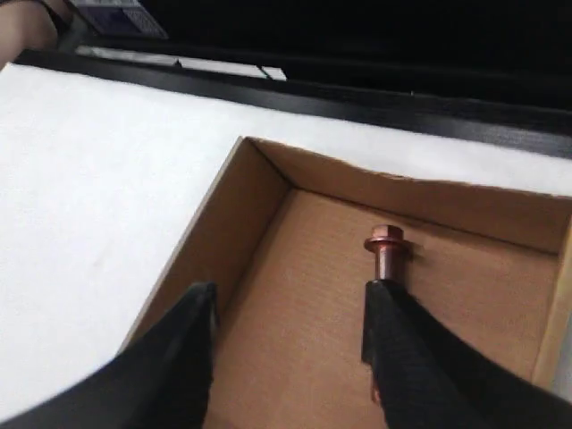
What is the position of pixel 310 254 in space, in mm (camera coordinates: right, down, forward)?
(12, 32, 239)

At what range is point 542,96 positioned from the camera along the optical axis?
0.806 ft

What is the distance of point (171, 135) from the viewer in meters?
0.344

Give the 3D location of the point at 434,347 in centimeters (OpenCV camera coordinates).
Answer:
(2.6, 2.7, 7.8)

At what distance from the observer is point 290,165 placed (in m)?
0.234

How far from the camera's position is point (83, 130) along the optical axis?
40.1 centimetres

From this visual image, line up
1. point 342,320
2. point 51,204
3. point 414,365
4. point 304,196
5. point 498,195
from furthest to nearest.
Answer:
point 51,204, point 304,196, point 342,320, point 498,195, point 414,365

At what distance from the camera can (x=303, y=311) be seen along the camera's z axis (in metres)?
0.225

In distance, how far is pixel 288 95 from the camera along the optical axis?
0.308 m

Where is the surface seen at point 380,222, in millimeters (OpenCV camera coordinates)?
(49, 14, 231)

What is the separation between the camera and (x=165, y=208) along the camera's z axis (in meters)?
0.305

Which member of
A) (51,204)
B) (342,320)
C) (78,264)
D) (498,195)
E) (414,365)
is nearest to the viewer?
(414,365)

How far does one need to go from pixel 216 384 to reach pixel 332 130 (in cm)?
16.0

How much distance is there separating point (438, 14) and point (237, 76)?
15.2 centimetres

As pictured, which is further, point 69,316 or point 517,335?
point 69,316

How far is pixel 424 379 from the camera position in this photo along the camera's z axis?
0.248 feet

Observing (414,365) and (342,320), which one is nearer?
(414,365)

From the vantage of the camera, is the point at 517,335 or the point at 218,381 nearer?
the point at 517,335

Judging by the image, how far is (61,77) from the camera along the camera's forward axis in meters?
0.473

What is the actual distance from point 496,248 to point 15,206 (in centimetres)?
38.0

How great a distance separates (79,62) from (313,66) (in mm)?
273

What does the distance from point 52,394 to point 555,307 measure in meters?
0.275

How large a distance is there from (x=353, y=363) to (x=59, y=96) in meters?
0.407
